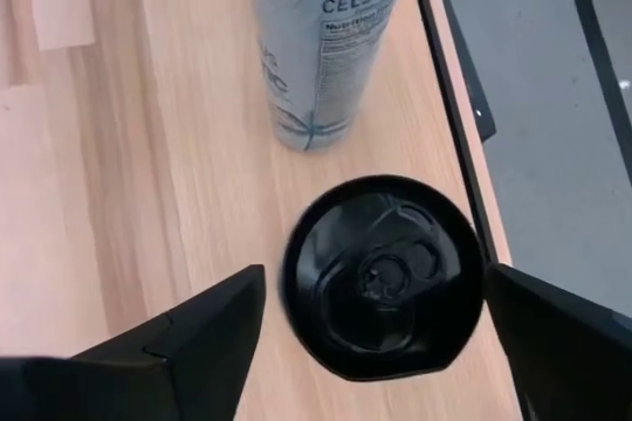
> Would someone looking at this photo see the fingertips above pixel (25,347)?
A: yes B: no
A
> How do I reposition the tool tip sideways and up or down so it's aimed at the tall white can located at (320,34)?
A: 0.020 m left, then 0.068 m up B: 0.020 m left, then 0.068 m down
A
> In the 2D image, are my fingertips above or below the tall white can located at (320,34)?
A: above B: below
B
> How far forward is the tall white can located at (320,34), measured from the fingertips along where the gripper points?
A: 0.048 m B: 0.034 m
A
